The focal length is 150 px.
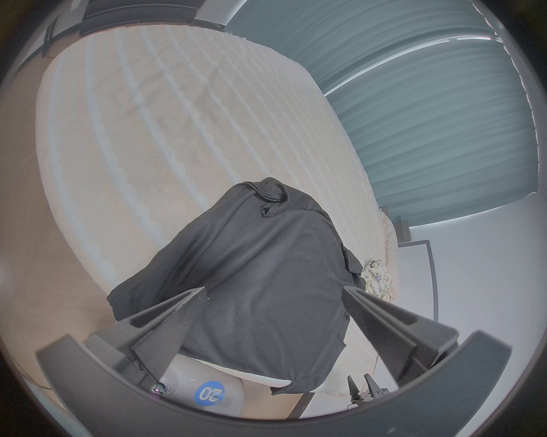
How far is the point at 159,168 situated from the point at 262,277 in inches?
9.15

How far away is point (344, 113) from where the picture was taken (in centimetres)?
116.8

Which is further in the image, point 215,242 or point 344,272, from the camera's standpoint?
point 344,272

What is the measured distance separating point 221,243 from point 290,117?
1.486 ft

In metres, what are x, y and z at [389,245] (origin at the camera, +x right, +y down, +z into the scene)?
(0.963, 0.227, 1.026)

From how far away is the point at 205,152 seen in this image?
0.219 metres

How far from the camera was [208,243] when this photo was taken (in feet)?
0.644

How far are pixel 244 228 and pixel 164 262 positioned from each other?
12.9 cm

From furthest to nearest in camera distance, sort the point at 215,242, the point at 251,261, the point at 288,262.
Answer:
the point at 288,262 → the point at 251,261 → the point at 215,242

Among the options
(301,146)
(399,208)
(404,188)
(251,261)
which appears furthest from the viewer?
(399,208)

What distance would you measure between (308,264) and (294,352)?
20.3cm

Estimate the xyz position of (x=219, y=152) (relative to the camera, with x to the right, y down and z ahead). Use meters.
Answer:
(-0.094, -0.115, 0.237)

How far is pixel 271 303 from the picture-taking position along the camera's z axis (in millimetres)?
242

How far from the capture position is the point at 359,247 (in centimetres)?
62.1

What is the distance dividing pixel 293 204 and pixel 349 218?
37.8cm

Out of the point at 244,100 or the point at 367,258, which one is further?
the point at 367,258

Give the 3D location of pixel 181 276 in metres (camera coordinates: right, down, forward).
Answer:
(-0.115, 0.073, 0.161)

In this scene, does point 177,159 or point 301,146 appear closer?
point 177,159

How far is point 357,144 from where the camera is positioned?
1292 millimetres

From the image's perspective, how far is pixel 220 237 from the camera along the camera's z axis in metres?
0.210

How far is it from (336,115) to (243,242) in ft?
4.039

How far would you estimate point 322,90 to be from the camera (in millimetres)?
1105

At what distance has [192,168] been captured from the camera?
0.201m
